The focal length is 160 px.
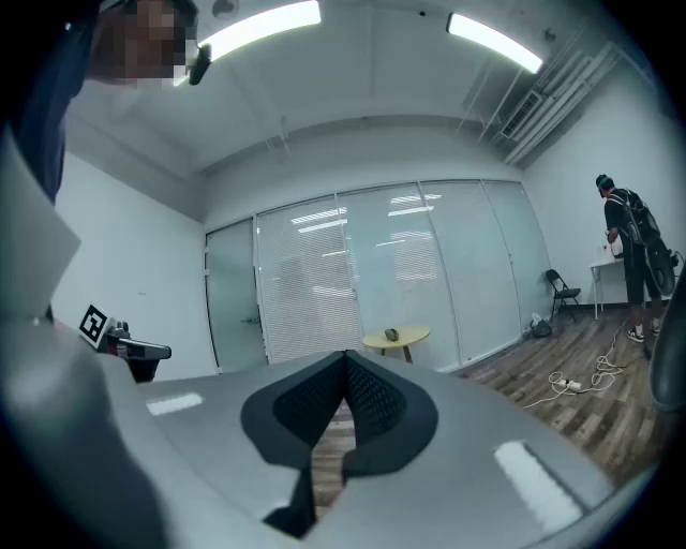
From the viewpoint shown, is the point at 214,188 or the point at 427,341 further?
the point at 214,188

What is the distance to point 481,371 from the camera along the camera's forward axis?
1.41m

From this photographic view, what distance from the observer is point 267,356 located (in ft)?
5.71

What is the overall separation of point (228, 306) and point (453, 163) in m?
3.75

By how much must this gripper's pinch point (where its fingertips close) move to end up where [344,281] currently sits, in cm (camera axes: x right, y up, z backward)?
(1.1, -5.3, -169.3)

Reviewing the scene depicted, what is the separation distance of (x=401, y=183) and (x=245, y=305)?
2.51 metres

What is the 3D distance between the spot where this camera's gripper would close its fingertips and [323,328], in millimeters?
1757

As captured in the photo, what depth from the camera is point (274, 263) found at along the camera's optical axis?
1881 millimetres

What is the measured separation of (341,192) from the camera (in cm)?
190.4

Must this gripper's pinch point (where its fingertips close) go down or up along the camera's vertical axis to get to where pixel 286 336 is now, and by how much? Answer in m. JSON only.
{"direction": "down", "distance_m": 0.698}

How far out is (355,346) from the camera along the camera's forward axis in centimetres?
170.2

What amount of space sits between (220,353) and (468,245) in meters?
3.62

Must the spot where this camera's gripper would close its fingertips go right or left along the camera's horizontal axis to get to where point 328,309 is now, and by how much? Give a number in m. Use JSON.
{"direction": "left", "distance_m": 0.168}

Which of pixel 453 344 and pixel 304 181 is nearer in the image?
pixel 453 344

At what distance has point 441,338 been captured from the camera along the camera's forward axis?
1.64 metres

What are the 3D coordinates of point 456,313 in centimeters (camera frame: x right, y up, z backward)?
(131.4, -49.0, -165.4)

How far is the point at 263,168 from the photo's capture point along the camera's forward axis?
2.02 m

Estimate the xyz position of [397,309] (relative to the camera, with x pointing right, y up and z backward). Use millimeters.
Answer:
(586, -414, -1723)

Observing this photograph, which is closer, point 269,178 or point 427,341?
point 427,341

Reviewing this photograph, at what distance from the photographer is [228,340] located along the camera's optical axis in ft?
5.95

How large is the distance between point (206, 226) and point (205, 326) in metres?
1.48

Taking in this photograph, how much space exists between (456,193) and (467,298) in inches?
55.16

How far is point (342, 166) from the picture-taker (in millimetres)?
1938

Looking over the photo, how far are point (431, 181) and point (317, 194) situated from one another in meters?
1.52

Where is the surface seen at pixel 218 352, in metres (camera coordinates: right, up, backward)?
(-1.777, -1.132, -1.806)
